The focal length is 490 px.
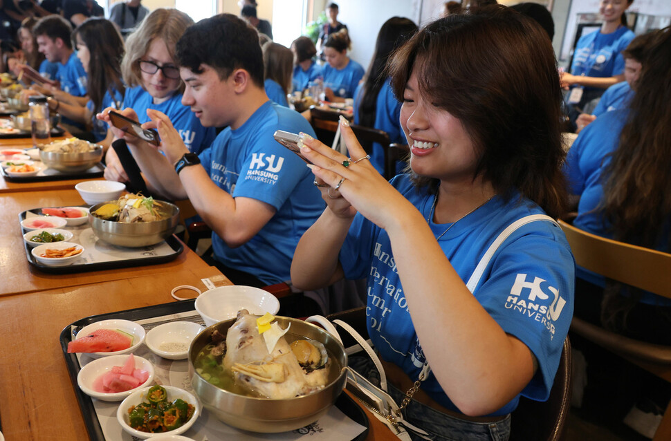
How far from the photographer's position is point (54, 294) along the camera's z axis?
1.23m

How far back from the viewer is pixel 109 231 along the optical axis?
4.82 feet

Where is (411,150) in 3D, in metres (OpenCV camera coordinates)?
(0.17, -0.16, 1.10)

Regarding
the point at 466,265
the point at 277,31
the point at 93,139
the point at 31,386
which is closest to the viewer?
the point at 31,386

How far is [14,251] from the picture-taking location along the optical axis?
57.6 inches

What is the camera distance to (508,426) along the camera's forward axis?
1086 mm

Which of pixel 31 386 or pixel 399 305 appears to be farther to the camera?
pixel 399 305

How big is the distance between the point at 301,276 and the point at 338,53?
6075 millimetres

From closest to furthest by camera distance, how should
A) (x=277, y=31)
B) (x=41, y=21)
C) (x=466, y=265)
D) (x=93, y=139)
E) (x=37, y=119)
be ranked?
(x=466, y=265) < (x=37, y=119) < (x=93, y=139) < (x=41, y=21) < (x=277, y=31)

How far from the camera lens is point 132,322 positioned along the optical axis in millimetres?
1060

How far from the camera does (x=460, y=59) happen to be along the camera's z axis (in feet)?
3.32

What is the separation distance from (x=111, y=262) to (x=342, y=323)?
78 cm

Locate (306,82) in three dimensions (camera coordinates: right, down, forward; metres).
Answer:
(-0.45, -2.13, 7.60)

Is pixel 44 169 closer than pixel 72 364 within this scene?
No

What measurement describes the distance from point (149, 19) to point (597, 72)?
485 cm

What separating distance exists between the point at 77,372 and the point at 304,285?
0.65 metres

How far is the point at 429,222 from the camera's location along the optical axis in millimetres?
1250

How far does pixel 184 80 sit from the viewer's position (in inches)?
75.5

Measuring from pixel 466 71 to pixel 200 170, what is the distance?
1.10m

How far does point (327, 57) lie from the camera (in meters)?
7.05

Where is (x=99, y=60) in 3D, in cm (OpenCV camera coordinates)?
(-170, -116, 356)

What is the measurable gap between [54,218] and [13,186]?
0.61 metres
